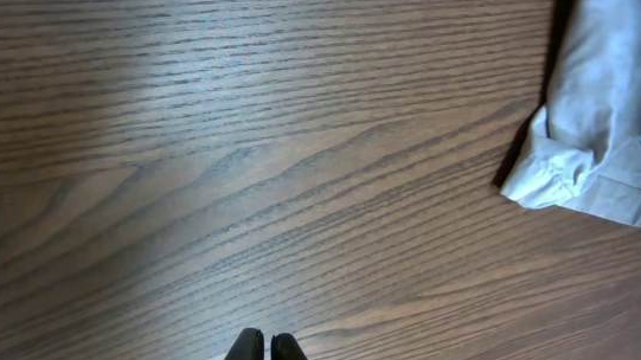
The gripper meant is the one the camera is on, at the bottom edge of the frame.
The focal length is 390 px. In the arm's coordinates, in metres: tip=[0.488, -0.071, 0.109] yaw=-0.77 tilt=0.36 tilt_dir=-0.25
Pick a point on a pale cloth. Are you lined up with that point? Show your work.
Pale cloth: pixel (581, 168)
Spot straight below the gripper: (199, 217)
Error right in the picture ≈ 0.247 m
Error up in the picture ≈ 0.020 m
Picture right, in the arm's axes = (cos(yaw), sin(yaw)) = (cos(-0.77), sin(-0.77)) = (0.718, -0.696)
Picture up, in the arm's axes = (-sin(yaw), cos(yaw)) = (0.696, 0.718)
Move = error right × picture right + error up × picture up = 0.247 × (0.718, -0.696) + 0.020 × (0.696, 0.718) = (0.191, -0.158) m
New position = tip + move = (0.488, -0.071) + (0.191, -0.158) = (0.679, -0.229) m
Length of the move = √(0.191² + (-0.158)²) = 0.248 m
Lined up (within 0.02 m)? 0.248 ≥ 0.02, so no
